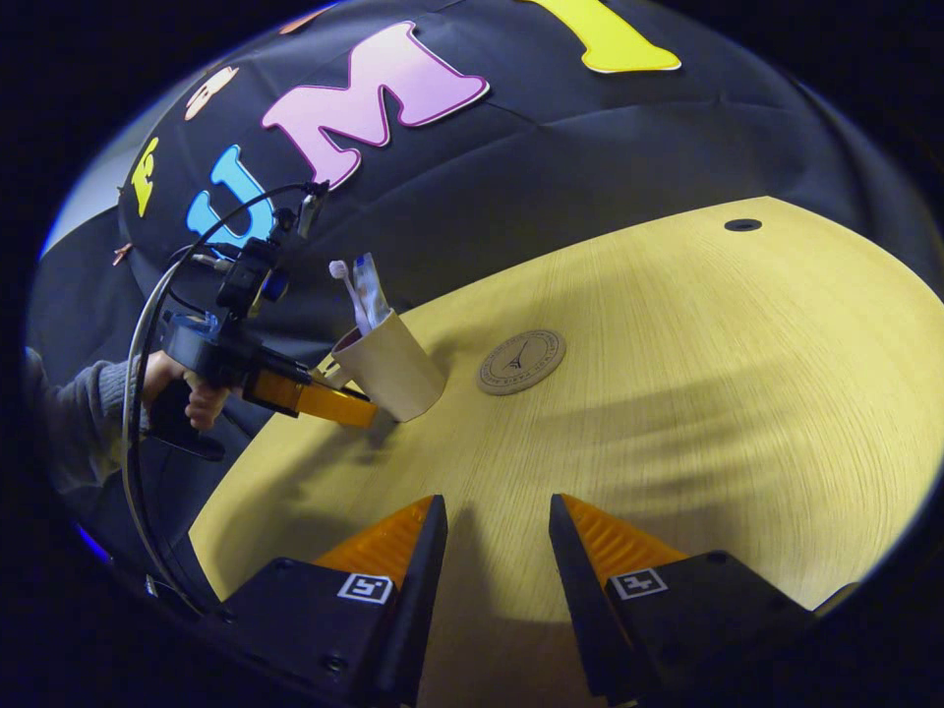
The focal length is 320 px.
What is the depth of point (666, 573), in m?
0.064
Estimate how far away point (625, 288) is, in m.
0.309
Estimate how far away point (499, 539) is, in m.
0.156
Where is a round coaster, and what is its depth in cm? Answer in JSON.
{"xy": [522, 360], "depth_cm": 30.0}
